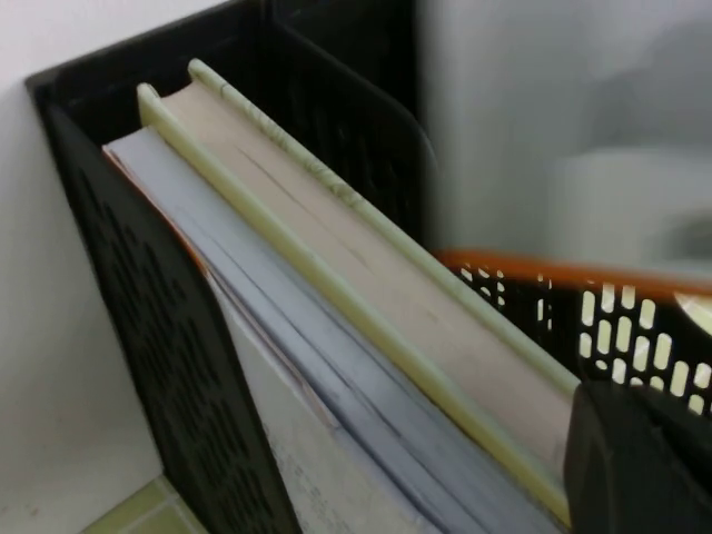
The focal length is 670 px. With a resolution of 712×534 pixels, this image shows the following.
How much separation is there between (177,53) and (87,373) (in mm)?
179

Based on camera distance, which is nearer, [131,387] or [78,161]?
[78,161]

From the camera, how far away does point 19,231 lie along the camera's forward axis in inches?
11.50

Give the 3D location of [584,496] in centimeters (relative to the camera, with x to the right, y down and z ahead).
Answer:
(3.4, 3.4, 10.4)

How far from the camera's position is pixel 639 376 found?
401mm

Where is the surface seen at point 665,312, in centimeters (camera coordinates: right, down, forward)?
(17.3, 2.1, 38.4)

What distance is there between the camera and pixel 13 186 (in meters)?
0.28

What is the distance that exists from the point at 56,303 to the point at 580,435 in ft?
0.94

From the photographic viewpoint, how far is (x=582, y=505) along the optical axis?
105 mm

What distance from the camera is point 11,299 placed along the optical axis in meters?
0.31

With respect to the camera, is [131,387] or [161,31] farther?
[131,387]

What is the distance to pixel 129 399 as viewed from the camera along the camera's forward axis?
0.41 metres

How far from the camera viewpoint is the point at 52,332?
1.107ft

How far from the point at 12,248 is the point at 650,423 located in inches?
10.84

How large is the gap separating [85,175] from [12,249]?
0.06 m

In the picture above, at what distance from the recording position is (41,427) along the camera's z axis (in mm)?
369

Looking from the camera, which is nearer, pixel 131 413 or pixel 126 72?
pixel 126 72

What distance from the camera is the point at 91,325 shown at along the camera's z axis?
1.154 feet

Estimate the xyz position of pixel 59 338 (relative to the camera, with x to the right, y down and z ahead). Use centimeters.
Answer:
(-15.0, 3.2, 34.3)

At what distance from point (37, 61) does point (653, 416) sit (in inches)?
10.06

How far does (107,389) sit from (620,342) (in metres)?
0.30
